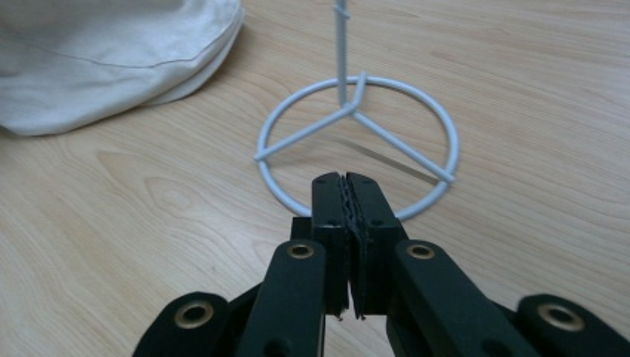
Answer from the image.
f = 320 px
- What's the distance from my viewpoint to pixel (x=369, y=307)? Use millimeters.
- 79 millimeters
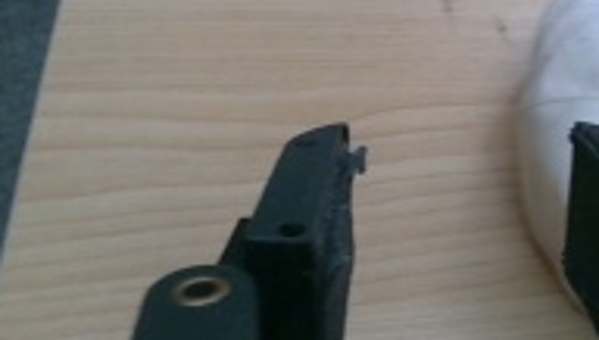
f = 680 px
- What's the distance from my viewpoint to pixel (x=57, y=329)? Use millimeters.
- 180 millimeters
